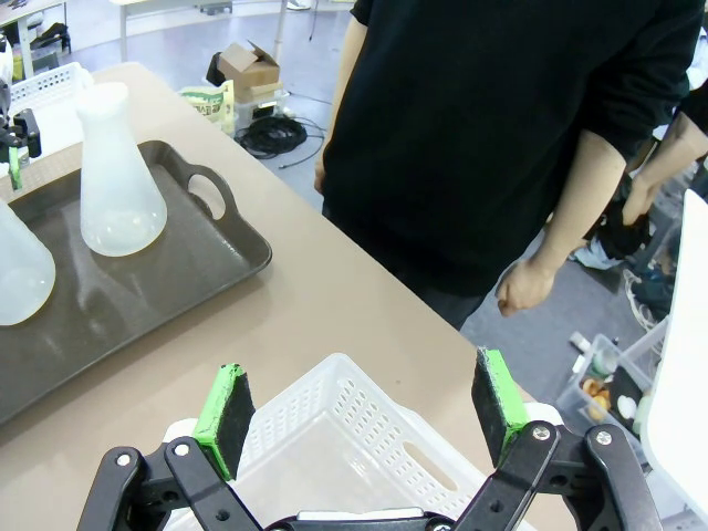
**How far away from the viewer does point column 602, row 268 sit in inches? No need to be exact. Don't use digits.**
Seventy-four inches.

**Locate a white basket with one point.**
column 332, row 449

